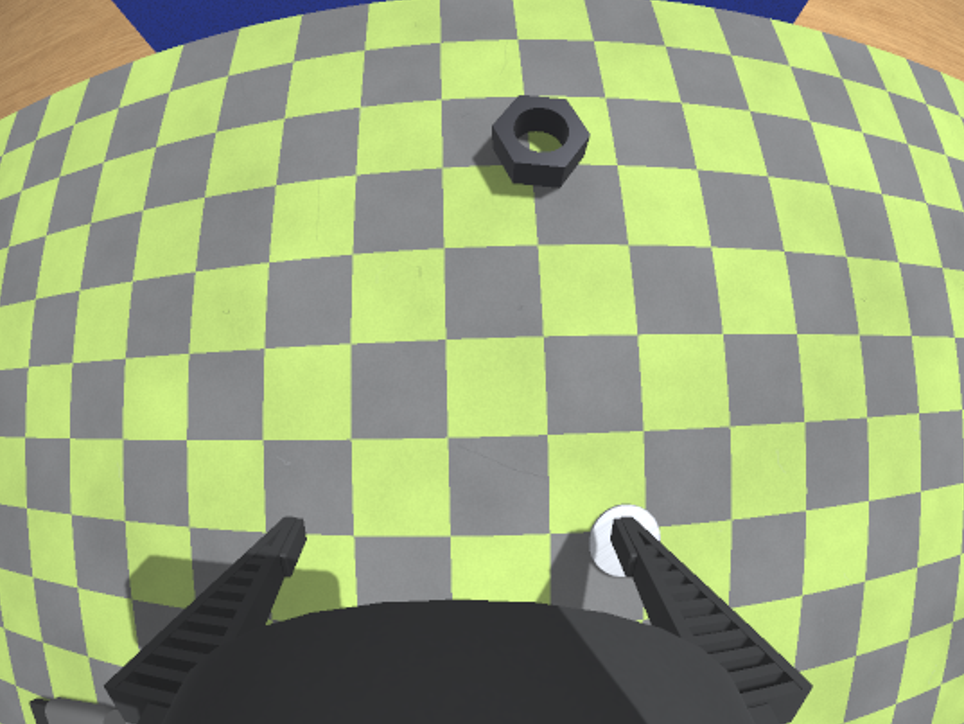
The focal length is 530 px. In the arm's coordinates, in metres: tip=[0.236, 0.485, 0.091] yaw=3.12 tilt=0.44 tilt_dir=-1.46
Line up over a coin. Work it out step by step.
Coin: pixel (602, 536)
Spot straight below the gripper: (462, 521)
Gap right in the image ≈ 0.040 m
Gap up in the image ≈ -0.004 m
Image right, in the arm's axes = (cos(yaw), sin(yaw)) = (cos(3.12), sin(3.12)) = (-1.000, 0.022)
Image up, in the arm's axes = (-sin(yaw), cos(yaw)) = (-0.022, -1.000)
Move = gap right · image right + gap up · image up = 0.040 · (-1.000, 0.022) + (-0.004) · (-0.022, -1.000) = (-0.040, 0.005) m
Goal = tip + move = (0.236, 0.485) + (-0.040, 0.005) = (0.196, 0.490) m
Distance to move = √((-0.040)² + 0.005²) = 0.040 m
Lined up before the move (within 0.02 m)? 0.040 ≥ 0.02, so no
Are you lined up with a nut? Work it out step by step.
Nut: pixel (548, 123)
Spot straight below the gripper: (462, 521)
Gap right in the image ≈ 0.027 m
Gap up in the image ≈ 0.122 m
Image right, in the arm's axes = (cos(yaw), sin(yaw)) = (cos(3.12), sin(3.12)) = (-1.000, 0.022)
Image up, in the arm's axes = (-sin(yaw), cos(yaw)) = (-0.022, -1.000)
Move = gap right · image right + gap up · image up = 0.027 · (-1.000, 0.022) + 0.122 · (-0.022, -1.000) = (-0.030, -0.121) m
Goal = tip + move = (0.236, 0.485) + (-0.030, -0.121) = (0.206, 0.364) m
Distance to move = √((-0.030)² + (-0.121)²) = 0.125 m
Lined up (within 0.02 m)? 0.125 ≥ 0.02, so no
